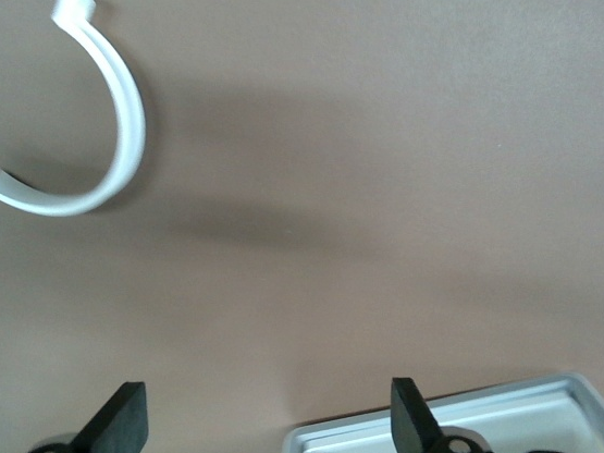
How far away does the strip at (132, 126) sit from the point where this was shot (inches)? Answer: 12.5 in
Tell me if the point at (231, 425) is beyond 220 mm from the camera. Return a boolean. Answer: true
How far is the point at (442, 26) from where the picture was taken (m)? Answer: 0.288 m
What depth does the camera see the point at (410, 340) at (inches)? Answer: 15.1 in
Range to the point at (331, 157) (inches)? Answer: 12.9 in
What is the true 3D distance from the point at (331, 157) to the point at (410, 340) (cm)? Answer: 18.3 cm
